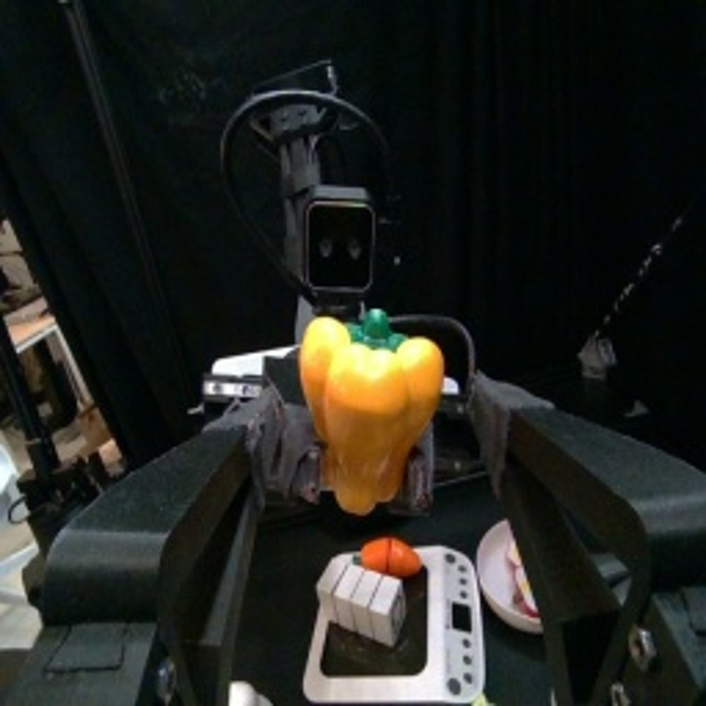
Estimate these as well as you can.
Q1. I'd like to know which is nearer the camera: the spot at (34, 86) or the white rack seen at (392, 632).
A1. the white rack seen at (392, 632)

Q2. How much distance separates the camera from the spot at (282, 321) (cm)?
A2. 78.2 cm

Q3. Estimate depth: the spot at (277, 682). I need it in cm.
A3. 47.5 cm

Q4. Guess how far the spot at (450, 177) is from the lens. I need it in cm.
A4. 71.5 cm

